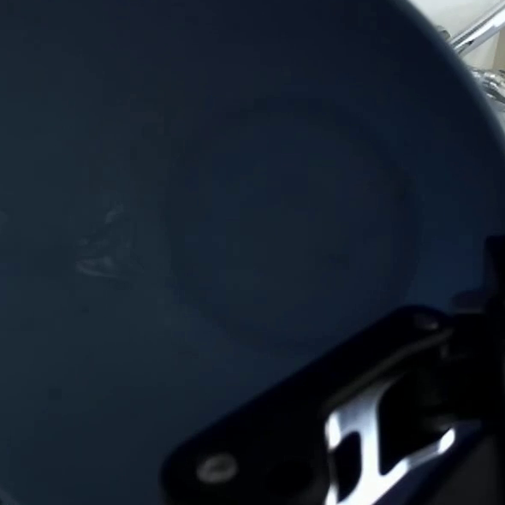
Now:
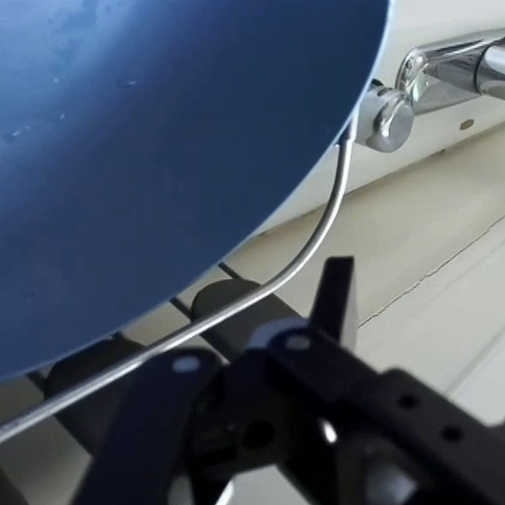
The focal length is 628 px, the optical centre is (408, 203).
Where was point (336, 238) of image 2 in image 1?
hidden
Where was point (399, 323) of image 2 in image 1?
hidden
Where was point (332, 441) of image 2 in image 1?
on the gripper
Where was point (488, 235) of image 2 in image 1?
hidden
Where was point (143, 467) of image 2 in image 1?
on the gripper
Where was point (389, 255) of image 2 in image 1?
hidden
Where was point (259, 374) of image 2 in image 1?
on the gripper
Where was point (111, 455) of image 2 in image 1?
on the gripper
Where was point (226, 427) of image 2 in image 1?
on the gripper
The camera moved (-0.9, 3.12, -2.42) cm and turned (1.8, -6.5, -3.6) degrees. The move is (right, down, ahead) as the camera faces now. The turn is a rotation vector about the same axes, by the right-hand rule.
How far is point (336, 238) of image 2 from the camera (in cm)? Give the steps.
Same point in image 1: hidden, so can't triangulate
Depth ≈ 51.7 cm
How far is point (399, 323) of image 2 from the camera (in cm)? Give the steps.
Same point in image 1: hidden, so can't triangulate
Depth ≈ 44.8 cm
